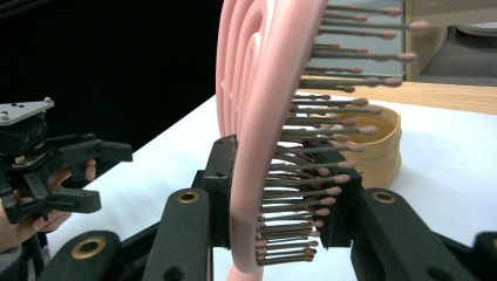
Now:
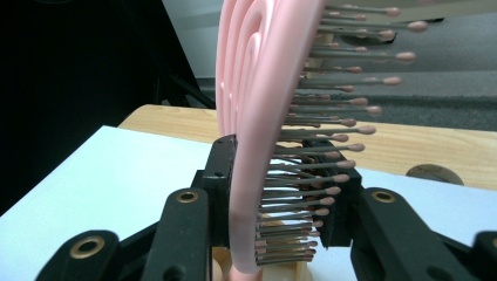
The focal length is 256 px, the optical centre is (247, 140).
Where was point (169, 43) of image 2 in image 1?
hidden
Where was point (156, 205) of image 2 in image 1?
hidden
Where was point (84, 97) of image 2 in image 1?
[200, 76]
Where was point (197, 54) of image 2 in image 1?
hidden
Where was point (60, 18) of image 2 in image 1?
[195, 11]
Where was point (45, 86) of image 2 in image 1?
[176, 63]
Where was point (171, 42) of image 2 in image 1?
hidden
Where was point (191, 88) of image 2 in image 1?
hidden
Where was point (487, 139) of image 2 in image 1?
out of view
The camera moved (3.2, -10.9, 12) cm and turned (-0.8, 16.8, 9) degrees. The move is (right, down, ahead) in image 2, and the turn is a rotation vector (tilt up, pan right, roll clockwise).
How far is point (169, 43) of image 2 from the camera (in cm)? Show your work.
In image 1: hidden, so can't triangulate
Depth by eye ≈ 131.7 cm
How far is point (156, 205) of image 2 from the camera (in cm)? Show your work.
In image 1: hidden, so can't triangulate
Depth by eye ≈ 31.9 cm
